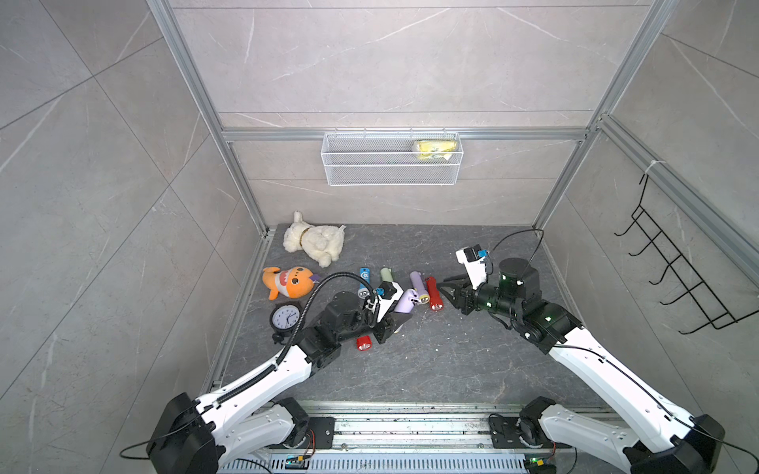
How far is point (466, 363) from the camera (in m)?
0.872
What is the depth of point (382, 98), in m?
0.860
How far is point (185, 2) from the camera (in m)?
0.697
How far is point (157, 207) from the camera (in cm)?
70.8
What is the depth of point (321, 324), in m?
0.598
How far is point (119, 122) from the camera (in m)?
0.609
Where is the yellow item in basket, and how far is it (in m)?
(425, 150), 0.871 m
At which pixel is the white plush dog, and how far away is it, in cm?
(323, 244), 103.7 cm
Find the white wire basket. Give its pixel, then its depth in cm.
(412, 158), 91.5 cm
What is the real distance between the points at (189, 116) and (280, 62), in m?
0.303
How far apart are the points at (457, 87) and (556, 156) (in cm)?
45.2
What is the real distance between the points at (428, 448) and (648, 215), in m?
0.831
